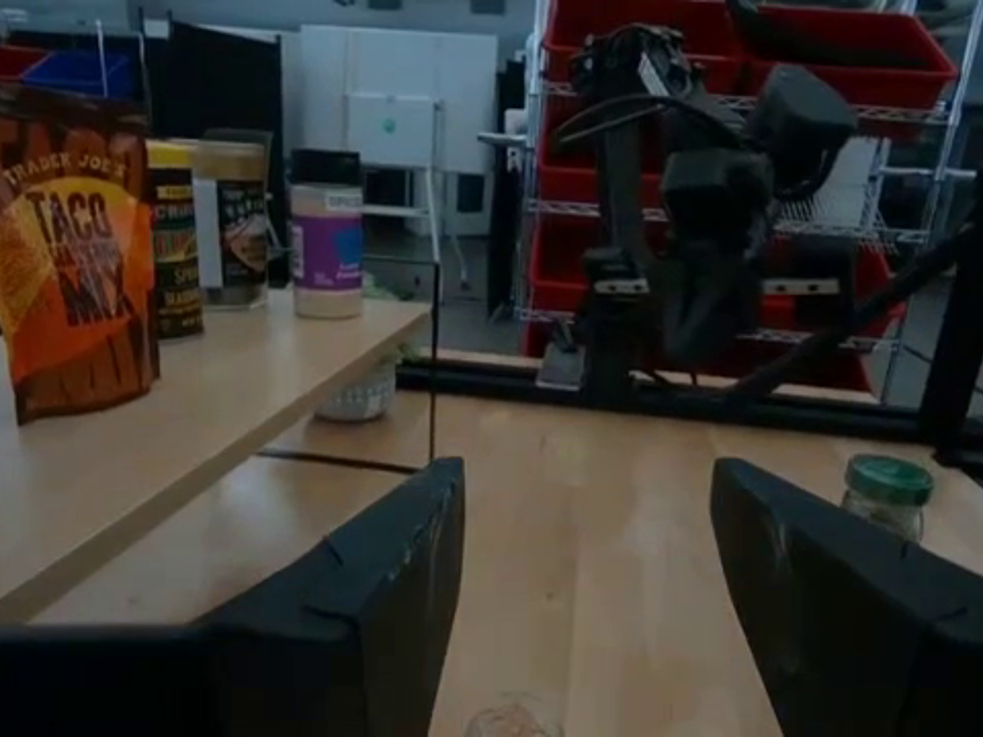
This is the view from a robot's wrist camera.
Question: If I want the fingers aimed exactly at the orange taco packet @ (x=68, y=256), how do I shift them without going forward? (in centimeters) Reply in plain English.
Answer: Shift 19.0 centimeters to the left and 1.1 centimeters up.

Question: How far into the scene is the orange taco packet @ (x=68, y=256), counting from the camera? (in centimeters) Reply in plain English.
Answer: It's roughly 25.4 centimeters from the lens.

